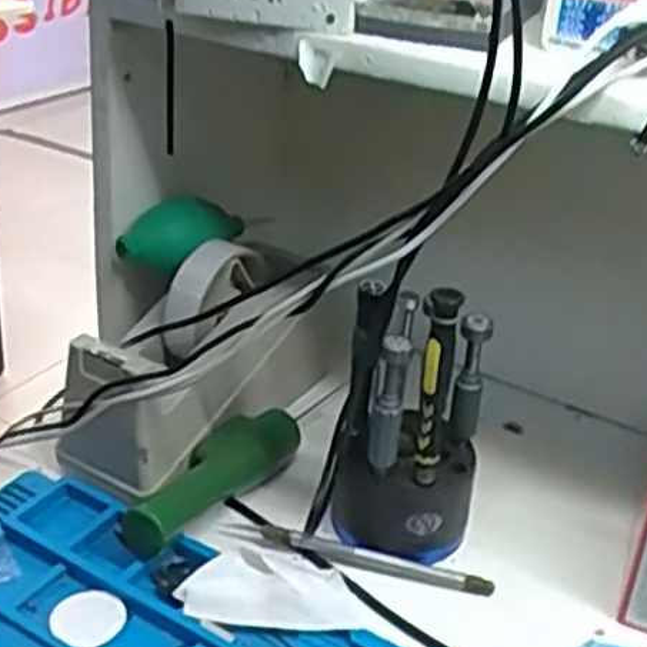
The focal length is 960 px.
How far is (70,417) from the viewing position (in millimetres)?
560

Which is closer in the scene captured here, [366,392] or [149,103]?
[366,392]

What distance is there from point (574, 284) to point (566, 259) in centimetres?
2.1

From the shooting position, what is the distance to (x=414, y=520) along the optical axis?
528mm

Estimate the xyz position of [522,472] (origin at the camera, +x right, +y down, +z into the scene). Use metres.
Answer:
(0.129, 0.097, 0.632)

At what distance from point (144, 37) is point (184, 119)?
0.05 metres

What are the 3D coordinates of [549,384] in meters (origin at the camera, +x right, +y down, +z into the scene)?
(0.167, 0.045, 0.716)

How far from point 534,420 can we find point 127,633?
0.33 metres

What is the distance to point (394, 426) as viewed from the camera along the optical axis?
51.1 cm

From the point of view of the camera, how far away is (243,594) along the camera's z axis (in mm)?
500

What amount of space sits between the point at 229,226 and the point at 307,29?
0.21 meters

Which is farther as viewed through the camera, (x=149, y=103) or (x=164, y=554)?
(x=149, y=103)

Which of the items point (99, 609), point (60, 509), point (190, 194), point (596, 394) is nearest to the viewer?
point (99, 609)

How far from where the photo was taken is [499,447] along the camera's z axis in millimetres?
654

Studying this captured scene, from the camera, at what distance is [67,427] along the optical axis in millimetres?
560

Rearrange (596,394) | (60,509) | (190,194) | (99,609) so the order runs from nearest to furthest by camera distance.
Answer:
(99,609)
(60,509)
(190,194)
(596,394)

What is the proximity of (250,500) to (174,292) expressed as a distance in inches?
5.36

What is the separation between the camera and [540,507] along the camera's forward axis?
1.969ft

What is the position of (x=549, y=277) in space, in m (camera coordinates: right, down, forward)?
(0.160, -0.032, 0.683)

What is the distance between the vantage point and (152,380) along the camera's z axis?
52.3 cm

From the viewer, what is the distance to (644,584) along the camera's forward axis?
50.1 cm

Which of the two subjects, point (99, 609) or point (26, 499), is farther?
point (26, 499)

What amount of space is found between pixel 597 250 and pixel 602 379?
0.10 metres
